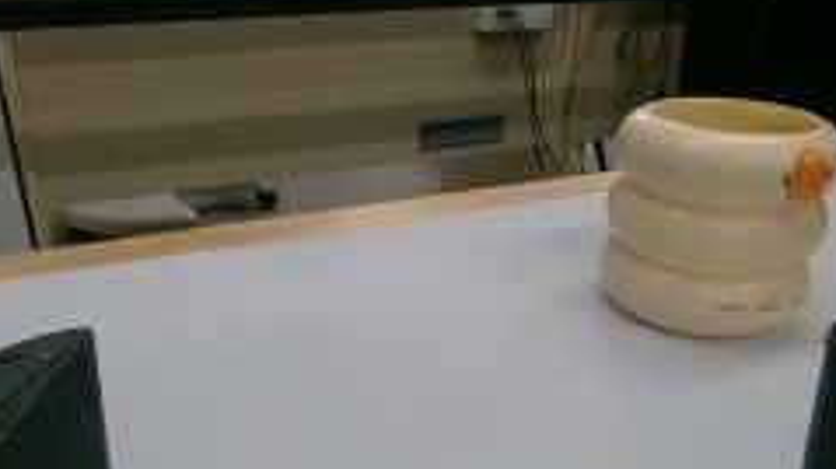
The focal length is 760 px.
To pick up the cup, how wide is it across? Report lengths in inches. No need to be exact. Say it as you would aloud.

Four inches

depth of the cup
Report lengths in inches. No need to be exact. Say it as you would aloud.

Thirteen inches

